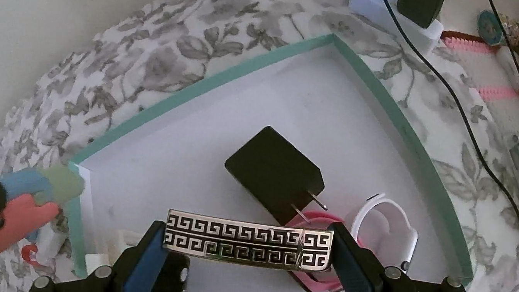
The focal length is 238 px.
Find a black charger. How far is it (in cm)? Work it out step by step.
Position in the image: (274, 171)
Edge pixels: (247, 143), (307, 204)
Span in the image = sqrt((307 - 247)^2 + (204 - 143)^2) = 86 px
Physical span: about 5.5 cm
Distance = focal length * physical span / span in the image = 238 * 5.5 / 86 = 15.2 cm
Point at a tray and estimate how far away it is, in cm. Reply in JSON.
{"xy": [226, 73], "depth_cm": 19.0}
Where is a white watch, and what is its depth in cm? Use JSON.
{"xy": [391, 231], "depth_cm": 13.7}
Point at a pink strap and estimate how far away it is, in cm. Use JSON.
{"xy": [318, 277], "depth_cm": 13.4}
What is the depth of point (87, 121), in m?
0.26
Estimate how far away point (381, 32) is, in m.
0.21
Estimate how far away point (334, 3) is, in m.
0.24
